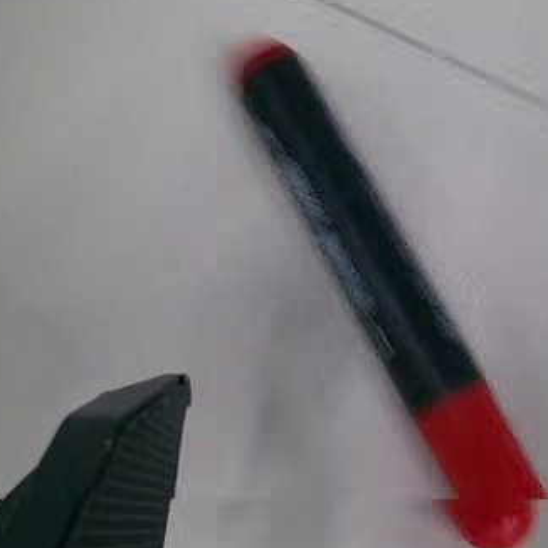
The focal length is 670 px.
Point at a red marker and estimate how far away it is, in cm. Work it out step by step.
Pixel: (375, 295)
Endpoints: (353, 310), (424, 273)
Size in the image = sqrt((424 - 353)**2 + (310 - 273)**2) = 80 px
Physical size ~ 1.9 cm
Distance from the camera = focal length * physical size / size in the image = 670 * 1.9 / 80 = 15.9 cm
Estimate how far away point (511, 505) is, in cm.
14.2
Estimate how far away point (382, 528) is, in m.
0.141
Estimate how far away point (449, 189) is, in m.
0.174
